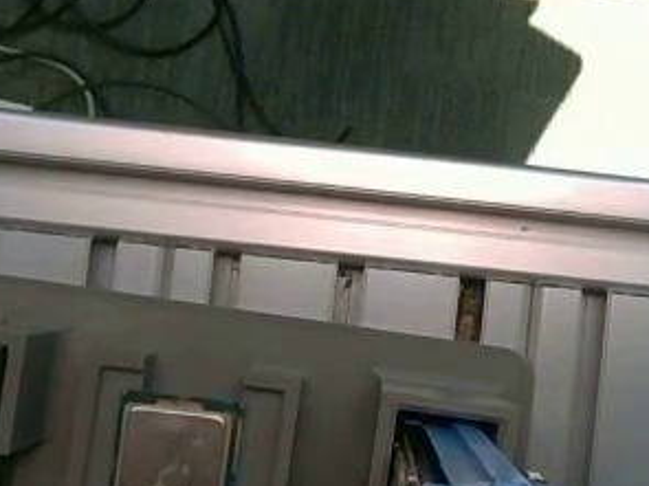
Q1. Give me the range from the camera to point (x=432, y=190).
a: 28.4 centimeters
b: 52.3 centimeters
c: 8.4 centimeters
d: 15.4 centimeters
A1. a

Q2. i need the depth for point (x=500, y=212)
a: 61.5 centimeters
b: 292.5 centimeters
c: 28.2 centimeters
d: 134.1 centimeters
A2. c

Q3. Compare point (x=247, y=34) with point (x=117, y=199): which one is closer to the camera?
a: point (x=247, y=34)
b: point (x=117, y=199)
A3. b

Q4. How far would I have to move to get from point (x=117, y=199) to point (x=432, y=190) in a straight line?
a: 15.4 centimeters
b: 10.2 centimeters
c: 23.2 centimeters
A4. b

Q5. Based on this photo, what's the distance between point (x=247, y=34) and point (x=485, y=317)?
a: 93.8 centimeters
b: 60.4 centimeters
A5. a

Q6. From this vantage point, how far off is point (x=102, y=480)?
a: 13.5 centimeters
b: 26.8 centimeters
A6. b

